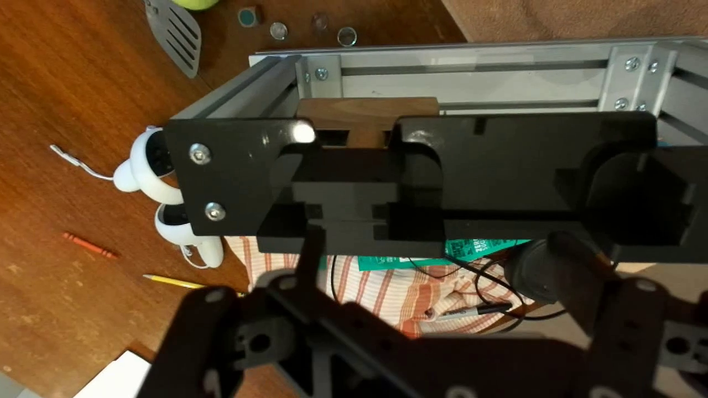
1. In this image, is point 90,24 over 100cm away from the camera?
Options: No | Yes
No
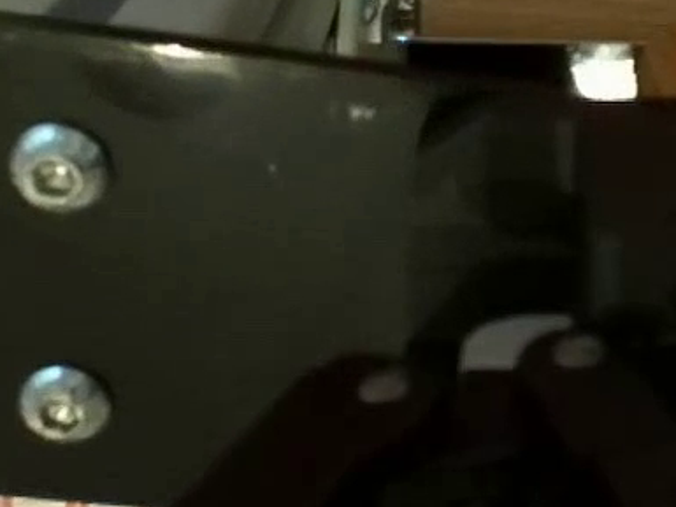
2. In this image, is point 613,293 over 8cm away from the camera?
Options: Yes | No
Yes
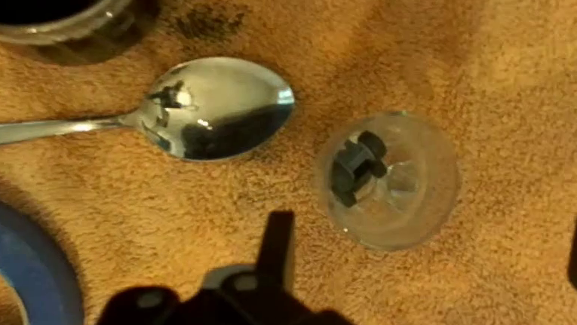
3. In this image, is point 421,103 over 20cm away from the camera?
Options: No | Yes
Yes
